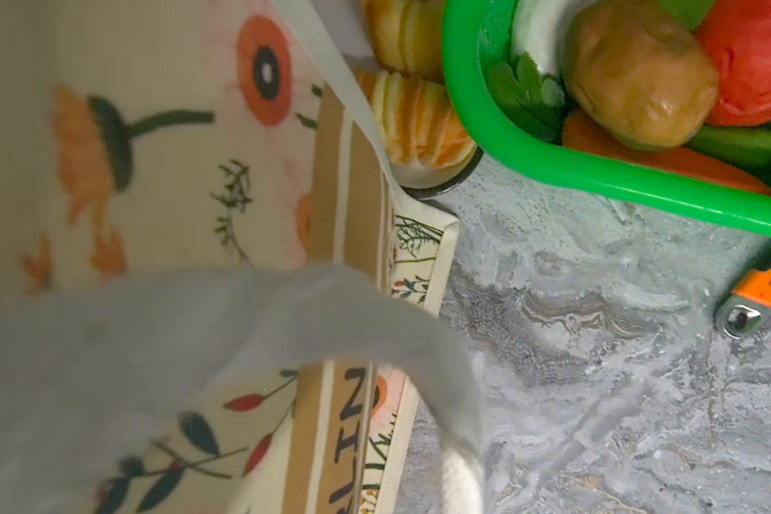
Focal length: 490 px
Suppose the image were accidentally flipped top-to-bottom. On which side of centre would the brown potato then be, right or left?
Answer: Right
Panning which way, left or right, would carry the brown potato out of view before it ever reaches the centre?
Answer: Left
